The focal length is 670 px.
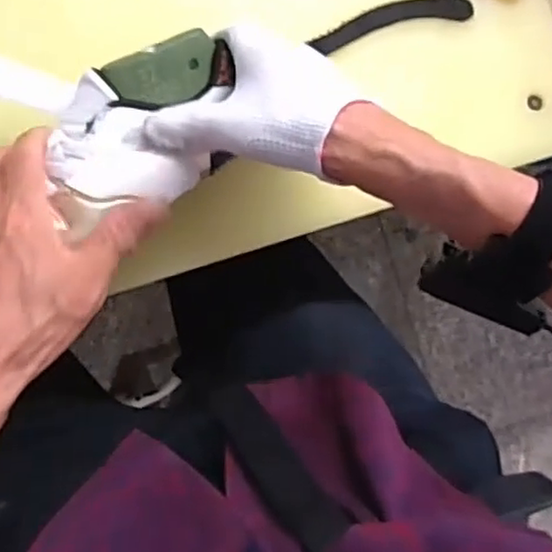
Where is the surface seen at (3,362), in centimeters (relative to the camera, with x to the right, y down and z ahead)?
(-13.5, 4.1, 33.8)

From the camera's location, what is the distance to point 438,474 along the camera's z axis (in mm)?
466

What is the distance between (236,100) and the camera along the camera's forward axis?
0.369 m

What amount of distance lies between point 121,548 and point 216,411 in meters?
0.110

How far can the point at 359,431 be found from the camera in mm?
451

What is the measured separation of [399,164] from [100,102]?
0.183 m

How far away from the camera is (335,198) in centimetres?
49.1

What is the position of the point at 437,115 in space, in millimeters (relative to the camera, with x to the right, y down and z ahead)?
(122, -123, 495)

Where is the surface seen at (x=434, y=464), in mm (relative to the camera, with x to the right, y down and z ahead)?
(109, 126, 477)

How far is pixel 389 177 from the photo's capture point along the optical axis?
1.096ft

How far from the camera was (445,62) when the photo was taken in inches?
19.51

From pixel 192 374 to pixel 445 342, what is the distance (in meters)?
0.798

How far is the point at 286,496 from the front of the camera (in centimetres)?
45.2

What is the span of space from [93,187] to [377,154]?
0.169 m

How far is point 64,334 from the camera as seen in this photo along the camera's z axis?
358mm

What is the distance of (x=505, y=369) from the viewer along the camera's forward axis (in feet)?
4.285
